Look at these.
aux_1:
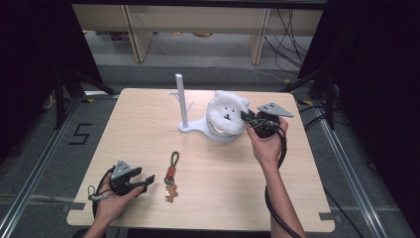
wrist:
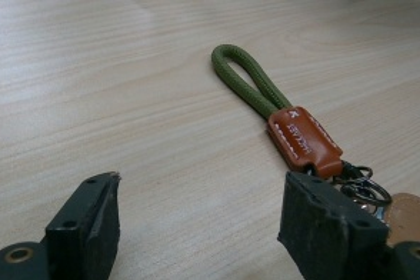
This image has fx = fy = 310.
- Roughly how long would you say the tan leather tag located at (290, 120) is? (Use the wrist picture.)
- around 0.04m
